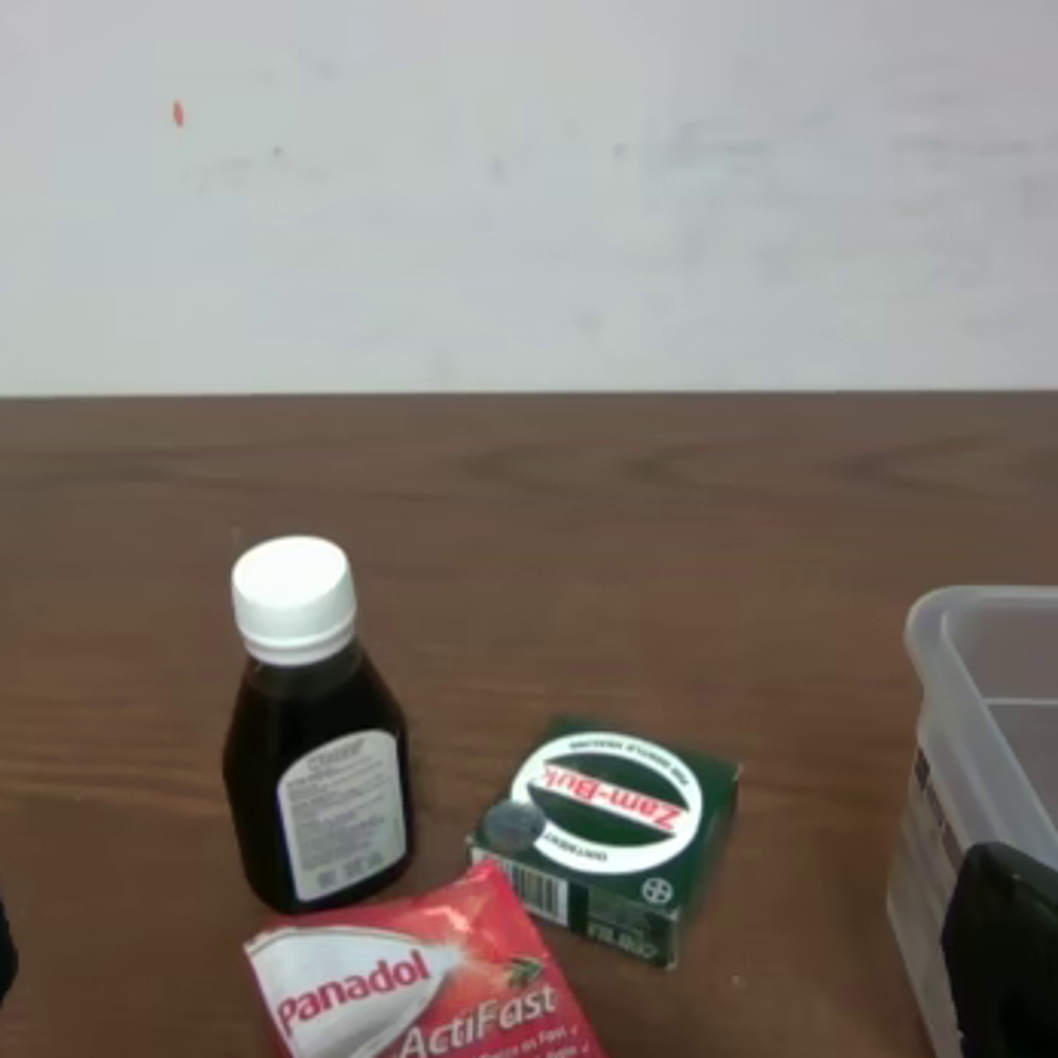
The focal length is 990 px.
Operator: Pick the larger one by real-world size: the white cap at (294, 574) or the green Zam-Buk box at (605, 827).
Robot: green Zam-Buk box
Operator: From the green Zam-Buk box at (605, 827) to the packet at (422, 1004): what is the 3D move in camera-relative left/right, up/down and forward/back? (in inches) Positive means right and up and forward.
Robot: -2, -1, -2
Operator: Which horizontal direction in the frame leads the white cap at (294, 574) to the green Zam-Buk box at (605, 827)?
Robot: right
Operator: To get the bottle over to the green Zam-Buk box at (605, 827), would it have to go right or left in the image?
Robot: right
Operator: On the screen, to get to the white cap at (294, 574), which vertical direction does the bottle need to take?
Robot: up
